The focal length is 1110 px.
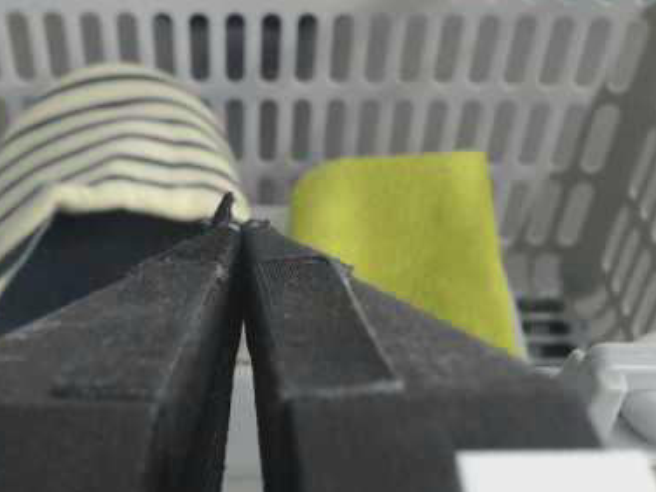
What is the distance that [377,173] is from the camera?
444mm

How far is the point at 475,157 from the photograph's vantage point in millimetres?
445

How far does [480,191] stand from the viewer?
43.8 centimetres

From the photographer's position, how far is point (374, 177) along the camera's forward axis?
444mm

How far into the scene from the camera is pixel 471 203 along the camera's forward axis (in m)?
0.434
